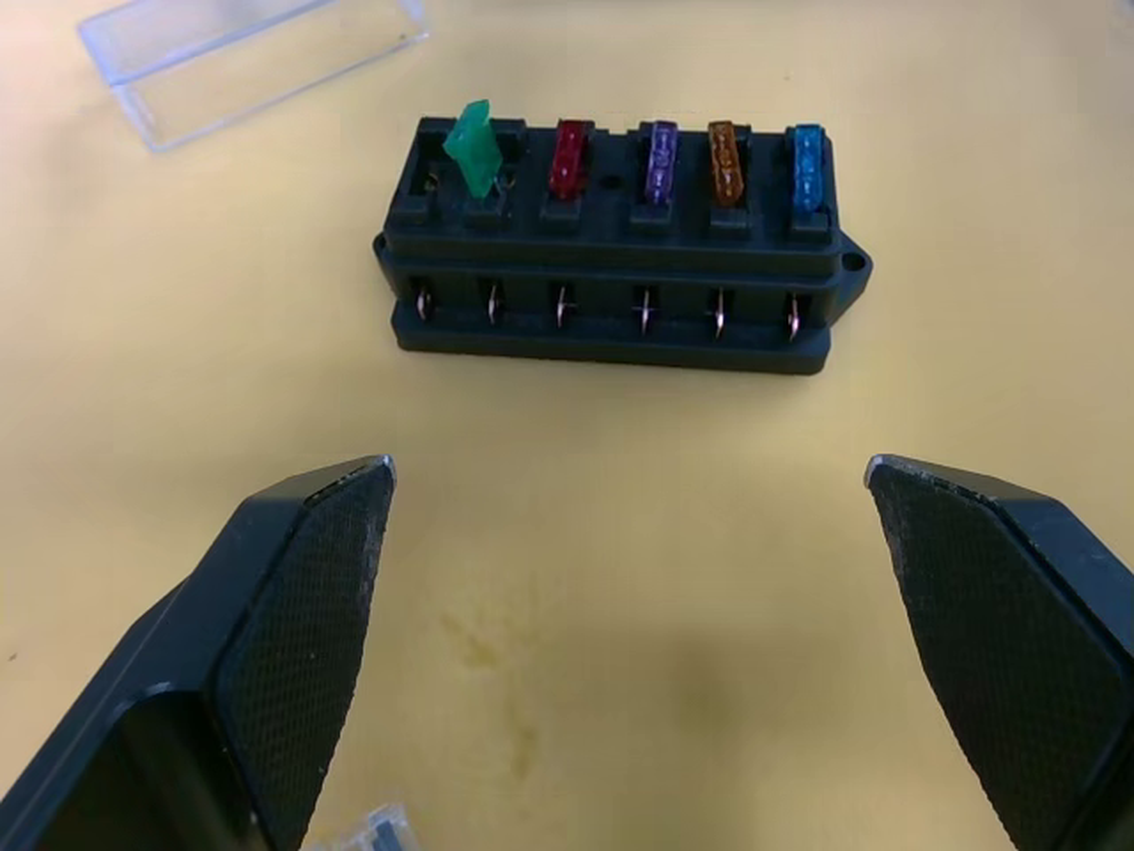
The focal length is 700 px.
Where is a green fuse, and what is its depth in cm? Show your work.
Position in the image: (470, 142)
Edges: (462, 112), (484, 198)
Size in pixels = √((484 − 462)² + (198 − 112)²) = 89 px
Actual size ≈ 1.9 cm
Distance = focal length × actual size / size in pixels = 700 × 1.9 / 89 = 14.9 cm
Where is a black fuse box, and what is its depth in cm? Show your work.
Position in the image: (521, 273)
Edges: (386, 226), (867, 256)
Size in pixels = √((867 − 386)² + (256 − 226)²) = 482 px
Actual size ≈ 10.3 cm
Distance = focal length × actual size / size in pixels = 700 × 10.3 / 482 = 15.0 cm
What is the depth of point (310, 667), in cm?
7.2
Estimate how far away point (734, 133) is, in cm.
14.6
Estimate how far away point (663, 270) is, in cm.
14.1
